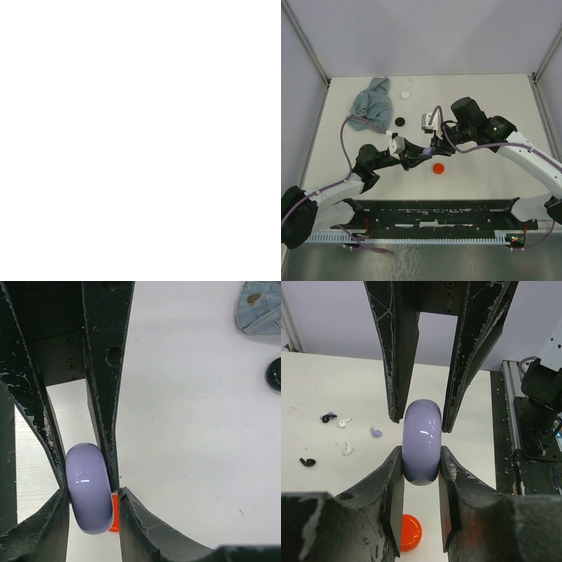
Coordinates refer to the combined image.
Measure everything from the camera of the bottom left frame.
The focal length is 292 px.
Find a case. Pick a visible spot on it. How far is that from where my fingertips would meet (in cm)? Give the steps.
Where the fingertips would meet: at (93, 493), depth ≈ 14.9 cm
Case: at (89, 486), depth ≈ 14.3 cm
Ahead = object depth - fingertip depth = 14.3 - 14.9 = -0.6 cm
Right of the fingertips ≈ -0.2 cm
Down from the fingertips ≈ -0.4 cm
Straight-line distance = sqrt(ahead^2 + right^2 + down^2) = sqrt((-0.6)^2 + (-0.2)^2 + (-0.4)^2) = 0.7 cm
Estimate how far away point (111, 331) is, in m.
0.122
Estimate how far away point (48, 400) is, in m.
0.149
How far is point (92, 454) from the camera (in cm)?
14.9
